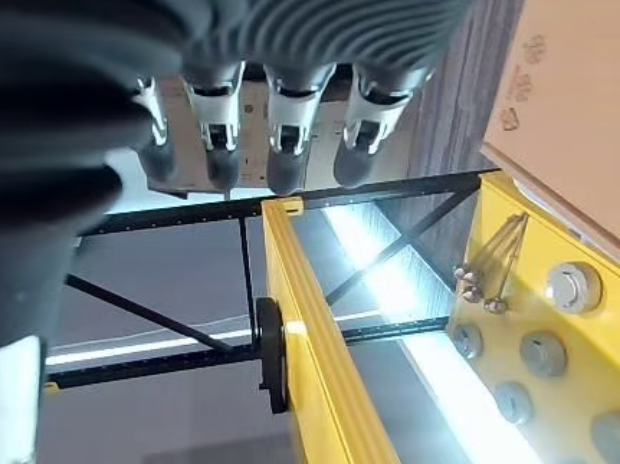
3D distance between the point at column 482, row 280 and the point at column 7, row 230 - 45.1 inches
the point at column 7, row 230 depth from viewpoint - 2.5 inches
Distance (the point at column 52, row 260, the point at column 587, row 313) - 36.6 inches
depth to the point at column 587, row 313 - 33.1 inches
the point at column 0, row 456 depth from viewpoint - 3.4 inches
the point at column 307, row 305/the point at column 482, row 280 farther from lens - the point at column 482, row 280
